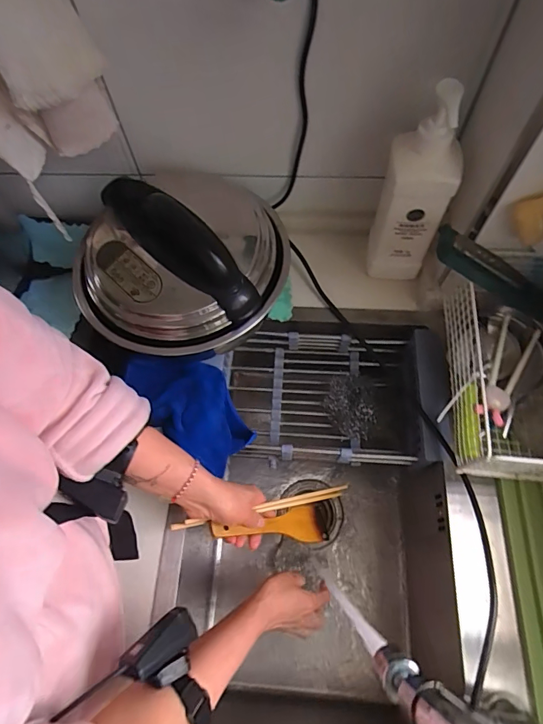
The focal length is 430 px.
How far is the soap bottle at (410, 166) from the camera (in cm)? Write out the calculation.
Opposite edges: (447, 77), (397, 279)
True size ≈ 26.9 cm
Apparent size = √((447 − 397)² + (279 − 77)²) = 208 px
Depth = focal length × true size / apparent size = 430 × 26.9 / 208 = 55.6 cm
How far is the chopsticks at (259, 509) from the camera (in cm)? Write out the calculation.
Opposite edges: (170, 529), (347, 489)
True size ≈ 23.6 cm
Apparent size = √((347 − 170)² + (529 − 489)²) = 181 px
Depth = focal length × true size / apparent size = 430 × 23.6 / 181 = 56.1 cm
